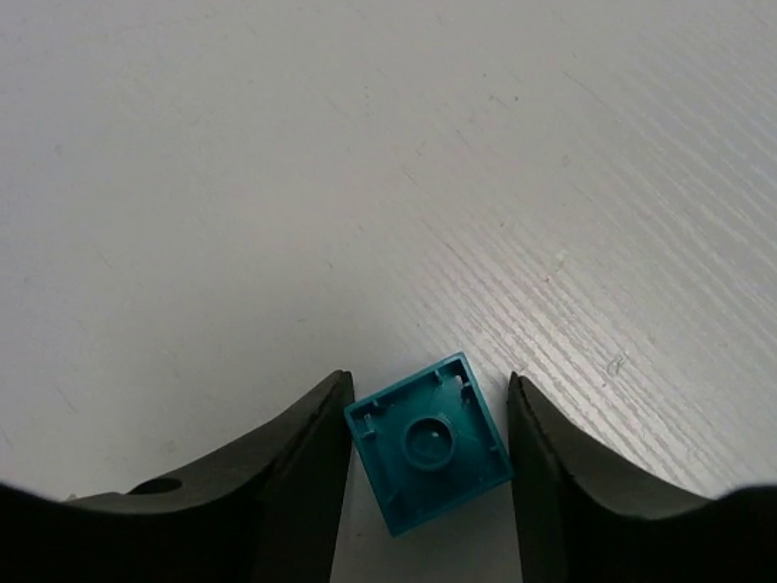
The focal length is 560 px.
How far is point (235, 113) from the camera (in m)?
0.17
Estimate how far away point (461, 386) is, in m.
0.13
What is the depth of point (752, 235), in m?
0.15
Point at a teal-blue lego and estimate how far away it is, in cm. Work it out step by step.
Location: (429, 442)
Edges: (367, 473), (490, 414)
Size in the image = sqrt((490 - 367)^2 + (473 - 414)^2) = 136 px
Real size: about 3.0 cm
Distance from the camera = focal length * real size / size in the image = 560 * 3.0 / 136 = 12.4 cm
